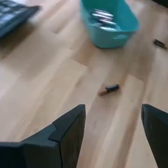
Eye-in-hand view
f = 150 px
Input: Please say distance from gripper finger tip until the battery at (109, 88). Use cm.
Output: 17.6 cm
